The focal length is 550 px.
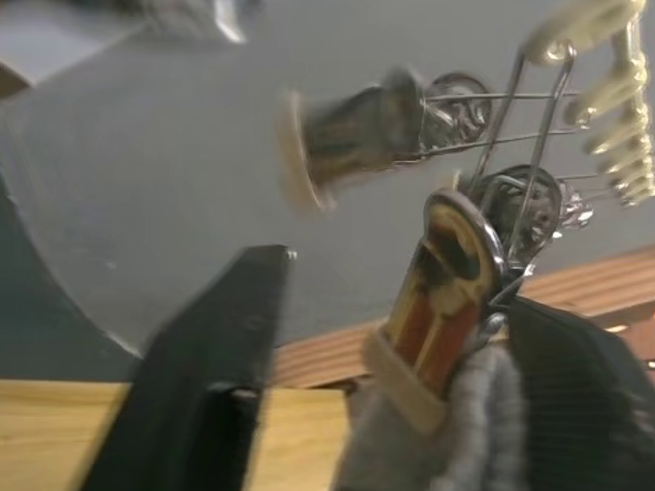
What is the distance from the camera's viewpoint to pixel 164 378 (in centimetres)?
6.5

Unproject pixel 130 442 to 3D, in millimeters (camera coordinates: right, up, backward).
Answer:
(-20, -20, -56)

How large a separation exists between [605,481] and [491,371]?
0.025m

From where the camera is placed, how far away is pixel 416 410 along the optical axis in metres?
0.094

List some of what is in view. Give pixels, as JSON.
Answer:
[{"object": "dark metal clip", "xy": [455, 272]}]

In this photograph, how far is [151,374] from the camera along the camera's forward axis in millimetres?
66

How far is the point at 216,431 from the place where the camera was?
6.3cm

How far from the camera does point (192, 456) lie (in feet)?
0.183

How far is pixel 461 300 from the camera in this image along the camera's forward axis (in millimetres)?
95

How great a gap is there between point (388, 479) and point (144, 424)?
0.049 meters

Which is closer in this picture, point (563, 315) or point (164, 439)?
point (164, 439)

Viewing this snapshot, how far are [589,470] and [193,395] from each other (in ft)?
0.162

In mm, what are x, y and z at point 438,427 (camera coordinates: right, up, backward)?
(18, -30, -88)

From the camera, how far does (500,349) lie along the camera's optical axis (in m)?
0.087

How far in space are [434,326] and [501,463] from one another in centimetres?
2.7

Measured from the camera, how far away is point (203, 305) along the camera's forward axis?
0.080 metres
